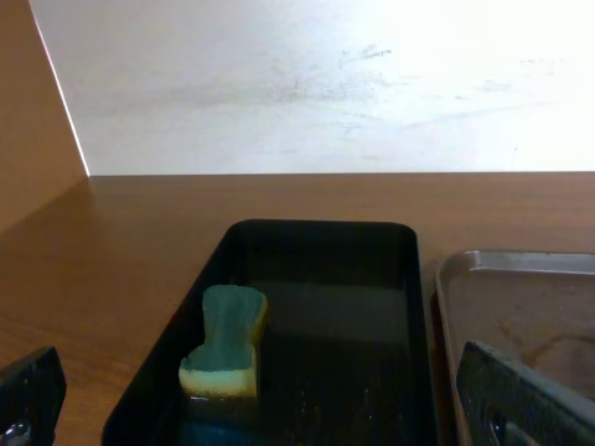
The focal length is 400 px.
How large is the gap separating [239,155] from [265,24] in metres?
0.20

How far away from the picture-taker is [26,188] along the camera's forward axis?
1.936 feet

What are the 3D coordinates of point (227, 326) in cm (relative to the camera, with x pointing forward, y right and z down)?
(30.8, -5.5, 8.0)

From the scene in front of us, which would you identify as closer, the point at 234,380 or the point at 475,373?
the point at 475,373

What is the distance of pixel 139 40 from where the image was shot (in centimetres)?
58.0

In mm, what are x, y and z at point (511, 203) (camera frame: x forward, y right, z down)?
(500, 253, -23)

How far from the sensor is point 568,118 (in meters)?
0.53

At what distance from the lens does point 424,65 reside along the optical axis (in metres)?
0.53

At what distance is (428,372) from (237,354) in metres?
0.13

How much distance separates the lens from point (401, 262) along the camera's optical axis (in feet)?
1.31

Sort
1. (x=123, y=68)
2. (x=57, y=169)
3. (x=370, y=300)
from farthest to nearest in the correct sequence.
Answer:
(x=57, y=169), (x=123, y=68), (x=370, y=300)

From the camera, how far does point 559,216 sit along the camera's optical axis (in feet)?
1.53

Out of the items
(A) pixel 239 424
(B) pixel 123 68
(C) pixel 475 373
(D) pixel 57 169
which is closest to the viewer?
(C) pixel 475 373

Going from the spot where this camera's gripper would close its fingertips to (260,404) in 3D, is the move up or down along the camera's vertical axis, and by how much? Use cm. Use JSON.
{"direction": "down", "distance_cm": 9.5}

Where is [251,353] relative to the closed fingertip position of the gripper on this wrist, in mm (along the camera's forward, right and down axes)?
(190, -25, 59)

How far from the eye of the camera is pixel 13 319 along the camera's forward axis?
1.259 feet

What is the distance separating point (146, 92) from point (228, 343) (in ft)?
1.56

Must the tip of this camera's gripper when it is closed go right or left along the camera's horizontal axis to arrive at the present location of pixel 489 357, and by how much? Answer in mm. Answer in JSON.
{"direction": "right", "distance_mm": 49}

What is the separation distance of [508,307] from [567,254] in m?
0.09

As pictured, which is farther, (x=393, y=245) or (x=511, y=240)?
(x=511, y=240)

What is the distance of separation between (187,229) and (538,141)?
473 mm

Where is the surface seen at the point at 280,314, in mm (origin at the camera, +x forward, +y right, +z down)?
(362, -16, 82)

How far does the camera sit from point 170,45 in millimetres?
573

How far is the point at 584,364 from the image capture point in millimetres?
296

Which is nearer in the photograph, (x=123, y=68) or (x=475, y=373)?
(x=475, y=373)

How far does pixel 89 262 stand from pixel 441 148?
0.49 m

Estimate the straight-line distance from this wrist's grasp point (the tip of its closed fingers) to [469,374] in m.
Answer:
0.05
